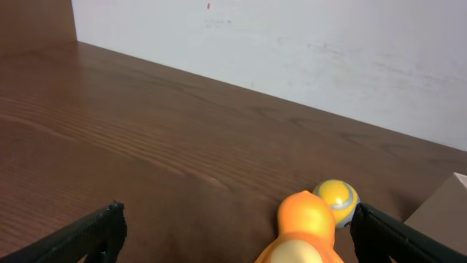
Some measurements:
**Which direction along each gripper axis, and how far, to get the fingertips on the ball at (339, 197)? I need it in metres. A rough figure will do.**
Right by 0.12 m, down by 0.12 m and forward by 0.15 m

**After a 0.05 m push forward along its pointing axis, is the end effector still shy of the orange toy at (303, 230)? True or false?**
True

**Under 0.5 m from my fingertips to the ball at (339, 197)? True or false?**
True

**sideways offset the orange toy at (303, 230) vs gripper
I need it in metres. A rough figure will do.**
Right by 0.07 m

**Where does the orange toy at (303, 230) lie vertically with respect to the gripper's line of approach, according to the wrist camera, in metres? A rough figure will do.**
Down by 0.12 m

